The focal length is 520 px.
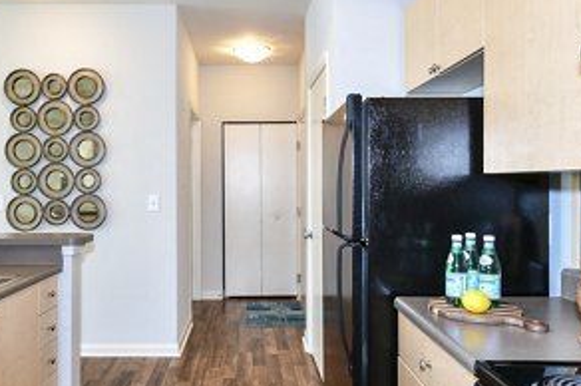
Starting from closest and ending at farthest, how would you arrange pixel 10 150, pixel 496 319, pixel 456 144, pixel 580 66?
pixel 580 66 → pixel 496 319 → pixel 456 144 → pixel 10 150

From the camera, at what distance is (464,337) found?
144 centimetres

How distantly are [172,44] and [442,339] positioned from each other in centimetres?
321

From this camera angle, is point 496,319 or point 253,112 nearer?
point 496,319

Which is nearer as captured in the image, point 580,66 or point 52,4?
point 580,66

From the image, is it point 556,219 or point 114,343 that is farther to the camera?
point 114,343

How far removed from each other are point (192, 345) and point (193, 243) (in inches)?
64.8

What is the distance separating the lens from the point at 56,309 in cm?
255

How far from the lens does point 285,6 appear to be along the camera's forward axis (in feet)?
13.4

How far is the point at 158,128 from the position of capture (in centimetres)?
390

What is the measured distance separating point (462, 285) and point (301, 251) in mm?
4051

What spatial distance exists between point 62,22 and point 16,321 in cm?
261

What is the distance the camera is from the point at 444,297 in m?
1.90

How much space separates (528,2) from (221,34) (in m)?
3.58

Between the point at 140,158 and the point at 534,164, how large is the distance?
3.01 metres

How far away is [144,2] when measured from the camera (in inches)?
152

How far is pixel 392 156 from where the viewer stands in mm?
1894

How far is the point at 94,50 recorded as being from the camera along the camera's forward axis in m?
3.87

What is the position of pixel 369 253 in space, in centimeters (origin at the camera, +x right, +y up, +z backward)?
(28, -22, -190)

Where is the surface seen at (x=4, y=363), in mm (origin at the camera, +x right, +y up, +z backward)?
(-1163, -690, -2005)

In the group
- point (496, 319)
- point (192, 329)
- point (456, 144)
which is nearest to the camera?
point (496, 319)

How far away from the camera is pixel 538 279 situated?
1974mm

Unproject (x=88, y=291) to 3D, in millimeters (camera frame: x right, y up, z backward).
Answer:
(-1578, -763, -3887)
